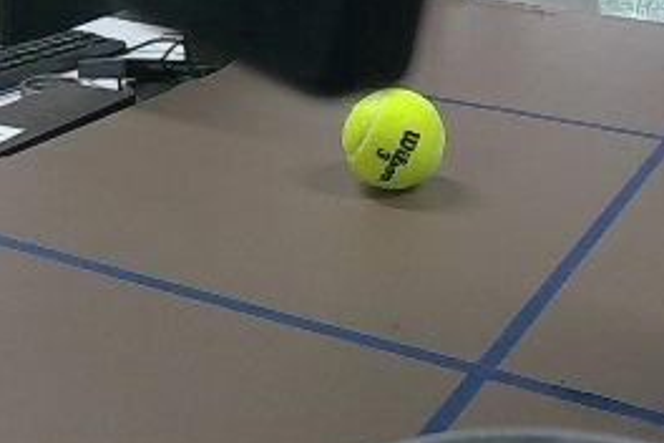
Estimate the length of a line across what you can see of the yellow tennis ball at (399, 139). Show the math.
True size ≈ 6.6 cm
Opposite edges: (343, 139), (443, 139)
Size in the image = 443 − 343 = 100 px
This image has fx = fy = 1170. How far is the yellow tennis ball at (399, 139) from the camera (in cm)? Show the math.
Depth = focal length × true size ÷ size in the image = 1170 × 6.6 ÷ 100 = 77.2 cm
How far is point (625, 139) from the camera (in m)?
0.91
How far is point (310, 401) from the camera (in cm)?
53.6
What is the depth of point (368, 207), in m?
0.76
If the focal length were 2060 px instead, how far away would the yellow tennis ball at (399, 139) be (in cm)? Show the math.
Depth = focal length × true size ÷ size in the image = 2060 × 6.6 ÷ 100 = 136.0 cm
